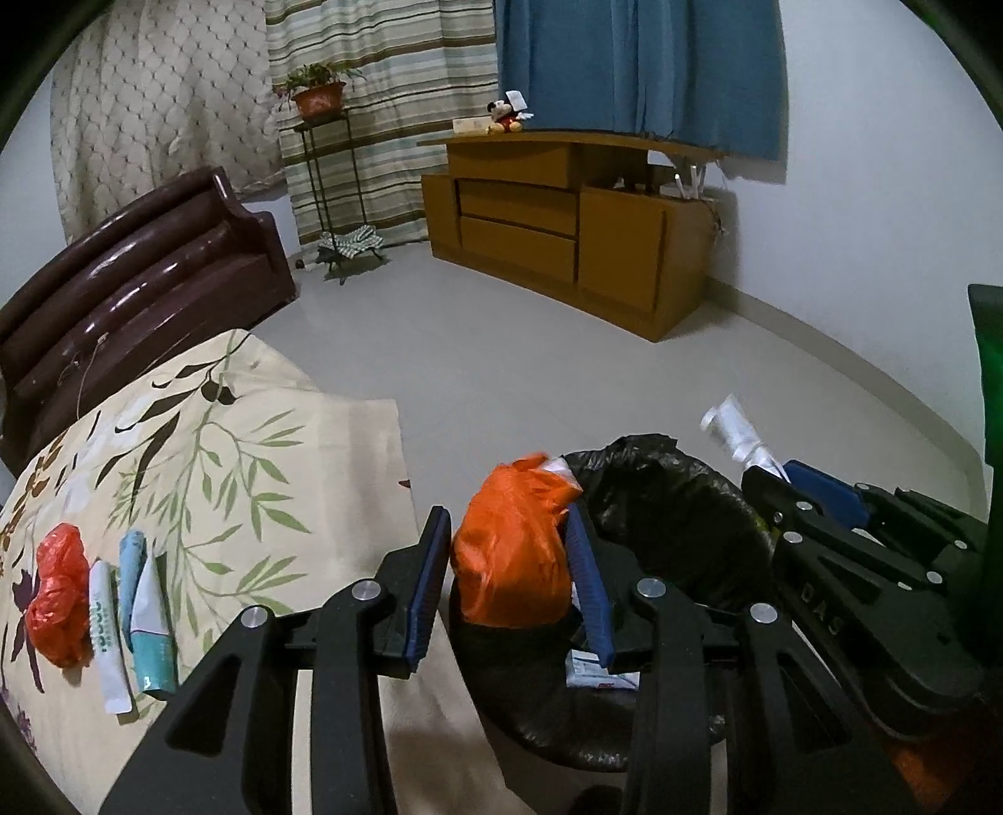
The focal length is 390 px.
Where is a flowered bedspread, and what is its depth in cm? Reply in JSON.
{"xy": [266, 488], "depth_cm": 16.3}
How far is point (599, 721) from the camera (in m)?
0.197
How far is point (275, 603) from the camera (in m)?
0.122
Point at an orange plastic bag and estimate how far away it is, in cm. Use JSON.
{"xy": [509, 562], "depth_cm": 9.4}
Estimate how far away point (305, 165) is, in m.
1.690
